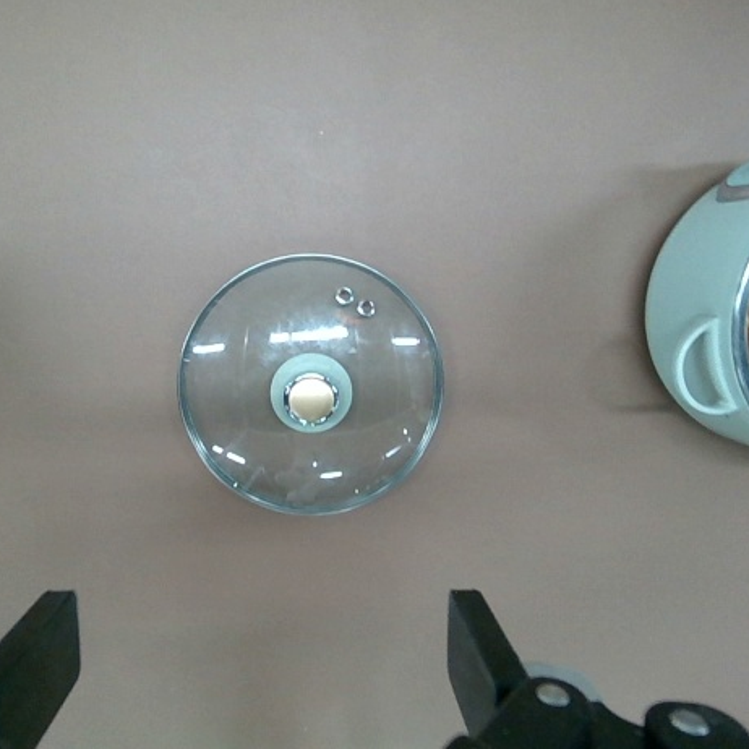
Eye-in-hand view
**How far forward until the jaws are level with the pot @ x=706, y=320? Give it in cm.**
Roughly 29.2 centimeters.

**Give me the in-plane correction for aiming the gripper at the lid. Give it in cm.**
Right 1.7 centimeters; up 1.3 centimeters.

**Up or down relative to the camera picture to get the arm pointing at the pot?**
Up.

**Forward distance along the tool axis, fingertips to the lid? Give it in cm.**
Roughly 38.1 centimeters.

